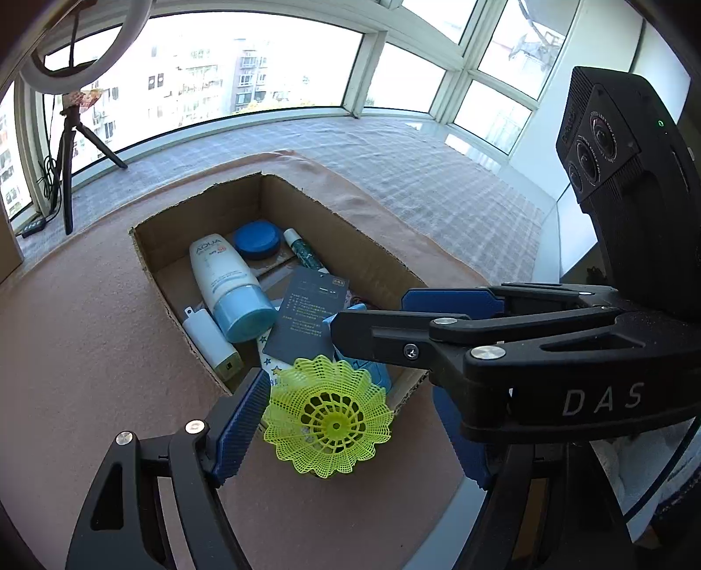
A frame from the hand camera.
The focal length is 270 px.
For the surface at <284, 320> and the surface at <251, 228>, which is farther from the camera?
[A] the surface at <284, 320>
[B] the surface at <251, 228>
[B]
What is the direct line distance between the surface at <232, 93> and the surface at <251, 228>?
[A] 865 millimetres
[B] 482 millimetres
[B]
Need depth of the surface at <232, 93> from the camera.
[A] 738 millimetres
[B] 455 millimetres
[C] 1196 millimetres
[B]
From this vantage point, how far off is the surface at <526, 378>?
[A] 41 millimetres
[B] 91 millimetres
[A]
What's the distance from my viewpoint to the surface at <384, 145>?
[A] 621 millimetres
[B] 1199 millimetres
[C] 321 millimetres
[D] 2316 millimetres
[A]
